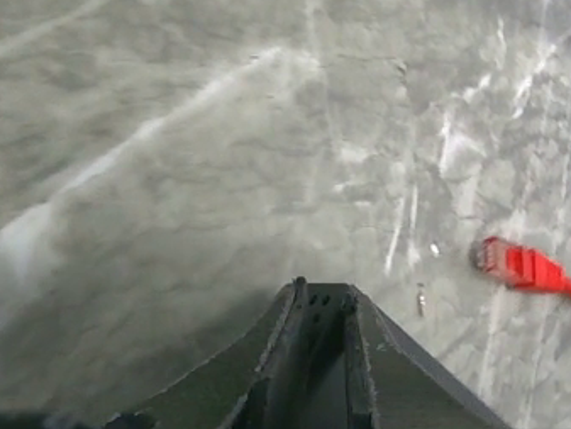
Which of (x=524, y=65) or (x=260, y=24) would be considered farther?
(x=524, y=65)

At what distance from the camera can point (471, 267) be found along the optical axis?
21.7cm

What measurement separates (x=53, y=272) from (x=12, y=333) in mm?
14

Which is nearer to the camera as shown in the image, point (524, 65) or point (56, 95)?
point (56, 95)

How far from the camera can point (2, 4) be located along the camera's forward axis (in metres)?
0.139

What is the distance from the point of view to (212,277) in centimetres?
16.1

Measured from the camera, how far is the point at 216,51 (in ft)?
0.547

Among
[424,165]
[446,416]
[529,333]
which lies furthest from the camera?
[529,333]

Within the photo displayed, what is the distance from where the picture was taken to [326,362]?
0.510 ft

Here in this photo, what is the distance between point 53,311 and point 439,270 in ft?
0.386

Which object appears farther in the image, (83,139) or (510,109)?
(510,109)

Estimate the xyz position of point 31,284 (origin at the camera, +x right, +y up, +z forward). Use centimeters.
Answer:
(-5.0, -1.4, 13.8)

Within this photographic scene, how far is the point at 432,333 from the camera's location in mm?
204

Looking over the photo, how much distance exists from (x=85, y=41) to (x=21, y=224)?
4.2 cm

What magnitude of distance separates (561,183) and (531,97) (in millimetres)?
37

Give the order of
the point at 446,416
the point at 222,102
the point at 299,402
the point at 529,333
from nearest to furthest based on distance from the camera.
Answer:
the point at 446,416
the point at 299,402
the point at 222,102
the point at 529,333

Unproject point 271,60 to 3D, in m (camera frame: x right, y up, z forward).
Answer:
(-0.003, 0.041, 0.177)

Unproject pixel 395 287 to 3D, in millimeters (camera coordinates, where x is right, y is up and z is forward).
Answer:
(33, -22, 196)

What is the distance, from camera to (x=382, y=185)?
0.643ft

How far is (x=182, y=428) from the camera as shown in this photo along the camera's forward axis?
7.5cm

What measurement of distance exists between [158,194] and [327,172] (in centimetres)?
5.1

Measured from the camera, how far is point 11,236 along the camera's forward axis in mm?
136

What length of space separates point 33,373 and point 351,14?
12.8 centimetres
